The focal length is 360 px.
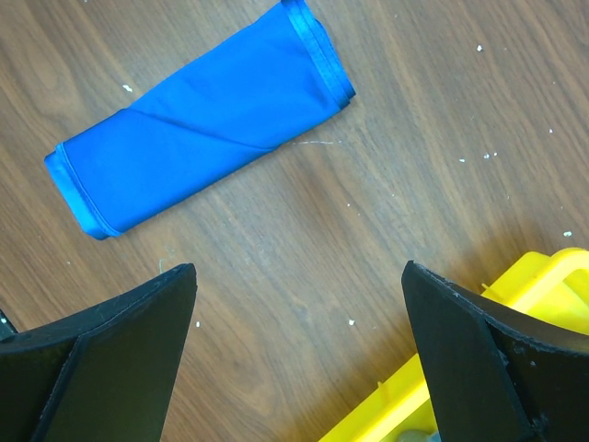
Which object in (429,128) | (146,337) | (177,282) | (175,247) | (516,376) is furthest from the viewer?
(175,247)

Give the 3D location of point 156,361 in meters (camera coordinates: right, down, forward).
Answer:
(-0.044, 0.041, 0.110)

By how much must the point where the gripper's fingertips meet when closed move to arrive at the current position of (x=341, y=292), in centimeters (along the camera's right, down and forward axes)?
(3.7, 4.0, 17.0)

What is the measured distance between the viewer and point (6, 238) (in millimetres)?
331

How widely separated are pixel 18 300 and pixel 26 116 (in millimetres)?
172

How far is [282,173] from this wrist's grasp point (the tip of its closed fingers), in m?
0.167

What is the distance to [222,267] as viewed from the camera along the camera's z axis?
0.323m

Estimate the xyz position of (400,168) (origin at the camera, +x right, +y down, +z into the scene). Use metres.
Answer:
(0.081, -0.048, 0.296)

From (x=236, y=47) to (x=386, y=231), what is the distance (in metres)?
0.185

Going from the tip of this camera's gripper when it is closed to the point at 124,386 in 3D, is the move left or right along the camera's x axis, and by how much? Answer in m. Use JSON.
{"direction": "left", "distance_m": 0.043}

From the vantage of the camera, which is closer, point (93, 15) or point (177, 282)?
point (177, 282)

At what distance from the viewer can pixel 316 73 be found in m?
0.258

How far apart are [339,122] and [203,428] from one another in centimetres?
31.8

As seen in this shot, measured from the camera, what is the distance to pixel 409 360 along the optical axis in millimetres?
323

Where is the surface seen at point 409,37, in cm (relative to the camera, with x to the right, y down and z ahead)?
(8.3, -14.6, 27.8)

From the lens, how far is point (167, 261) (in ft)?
1.066

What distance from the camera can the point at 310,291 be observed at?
0.321m

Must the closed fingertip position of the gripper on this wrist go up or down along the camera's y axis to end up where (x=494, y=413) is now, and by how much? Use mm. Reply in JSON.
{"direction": "down", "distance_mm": 24}

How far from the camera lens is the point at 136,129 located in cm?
28.4

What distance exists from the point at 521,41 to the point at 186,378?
40.6 centimetres

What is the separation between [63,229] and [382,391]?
32.0 centimetres

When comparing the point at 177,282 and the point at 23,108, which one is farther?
the point at 23,108

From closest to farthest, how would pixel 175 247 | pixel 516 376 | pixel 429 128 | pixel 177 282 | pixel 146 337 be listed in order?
pixel 516 376
pixel 146 337
pixel 177 282
pixel 429 128
pixel 175 247

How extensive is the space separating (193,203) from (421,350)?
0.238 metres

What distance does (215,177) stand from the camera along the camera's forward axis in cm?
29.2

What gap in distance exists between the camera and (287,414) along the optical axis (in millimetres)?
346

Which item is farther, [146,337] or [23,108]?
[23,108]
